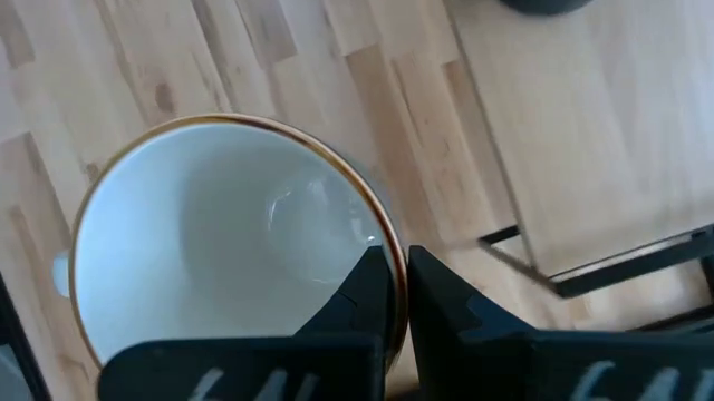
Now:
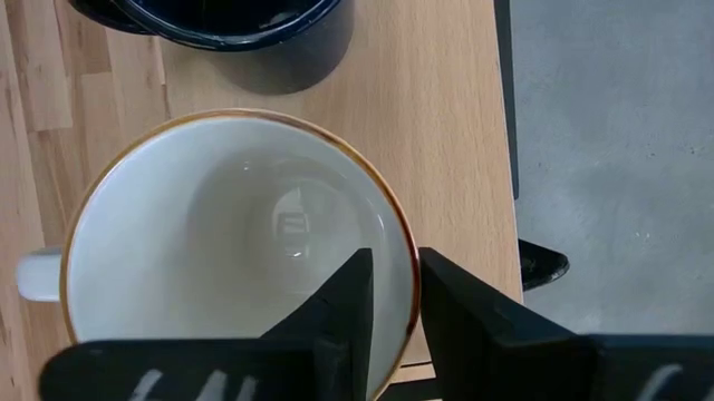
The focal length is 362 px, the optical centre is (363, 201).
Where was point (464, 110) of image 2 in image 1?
out of view
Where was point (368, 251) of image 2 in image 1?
on the gripper
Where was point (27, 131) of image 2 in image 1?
hidden
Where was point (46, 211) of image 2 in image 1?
hidden
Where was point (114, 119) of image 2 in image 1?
[309, 98]
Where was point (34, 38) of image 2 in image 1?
[228, 43]
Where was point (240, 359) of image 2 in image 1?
on the gripper
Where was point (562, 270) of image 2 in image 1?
out of view
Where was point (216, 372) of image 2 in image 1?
on the gripper
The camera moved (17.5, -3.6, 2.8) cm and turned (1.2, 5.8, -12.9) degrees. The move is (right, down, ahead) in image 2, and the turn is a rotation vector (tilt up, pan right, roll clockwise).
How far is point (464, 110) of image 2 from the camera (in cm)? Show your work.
Same point in image 1: out of view, so can't triangulate
Estimated depth ≈ 22.0 cm
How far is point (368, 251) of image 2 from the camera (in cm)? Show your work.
Same point in image 1: it moves with the camera, so can't triangulate
Estimated depth ≈ 10.2 cm
